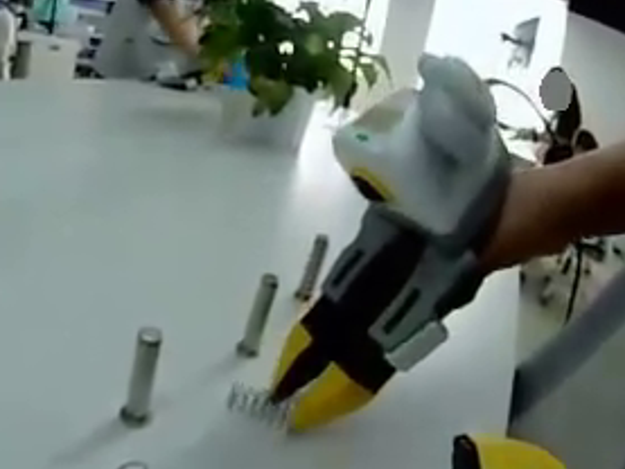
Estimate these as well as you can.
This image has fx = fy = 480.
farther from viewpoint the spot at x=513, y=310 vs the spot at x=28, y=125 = the spot at x=28, y=125
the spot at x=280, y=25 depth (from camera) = 85.0 cm
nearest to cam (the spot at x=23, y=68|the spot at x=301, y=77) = the spot at x=301, y=77
